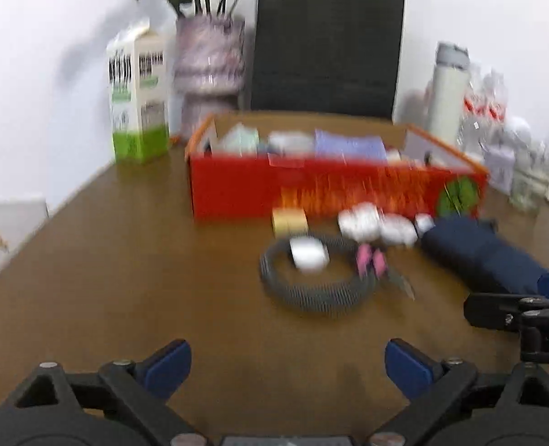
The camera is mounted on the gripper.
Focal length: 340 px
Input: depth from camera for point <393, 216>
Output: 0.341m
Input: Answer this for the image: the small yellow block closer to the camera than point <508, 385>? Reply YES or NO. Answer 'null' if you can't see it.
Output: NO
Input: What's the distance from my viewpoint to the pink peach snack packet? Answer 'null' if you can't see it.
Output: null
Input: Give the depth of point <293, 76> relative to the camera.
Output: 0.542m
